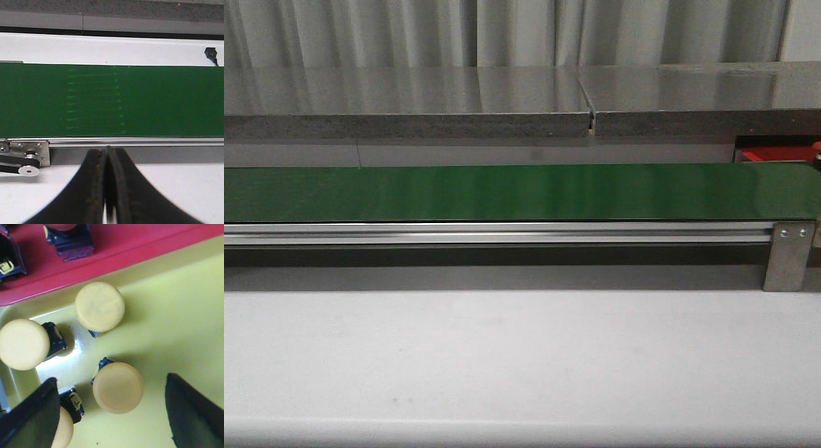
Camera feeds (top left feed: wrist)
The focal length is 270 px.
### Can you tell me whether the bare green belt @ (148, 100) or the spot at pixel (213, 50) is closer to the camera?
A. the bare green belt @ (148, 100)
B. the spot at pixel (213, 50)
A. the bare green belt @ (148, 100)

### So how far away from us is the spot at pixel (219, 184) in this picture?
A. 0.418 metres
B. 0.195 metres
A. 0.418 metres

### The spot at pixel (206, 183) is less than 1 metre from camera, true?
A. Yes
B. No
A. Yes

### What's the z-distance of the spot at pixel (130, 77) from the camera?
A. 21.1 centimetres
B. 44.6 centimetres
B. 44.6 centimetres

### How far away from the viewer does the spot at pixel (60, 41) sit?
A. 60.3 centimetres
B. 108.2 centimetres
A. 60.3 centimetres

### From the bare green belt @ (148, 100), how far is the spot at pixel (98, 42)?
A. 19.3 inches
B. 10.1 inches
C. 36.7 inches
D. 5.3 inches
B. 10.1 inches

